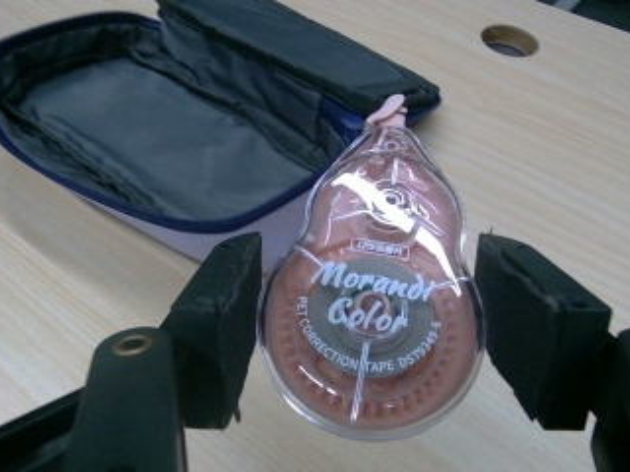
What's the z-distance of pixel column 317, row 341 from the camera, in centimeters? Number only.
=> 7.8
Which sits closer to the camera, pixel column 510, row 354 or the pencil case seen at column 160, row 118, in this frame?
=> pixel column 510, row 354
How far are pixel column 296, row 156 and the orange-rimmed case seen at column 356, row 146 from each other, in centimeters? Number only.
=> not found
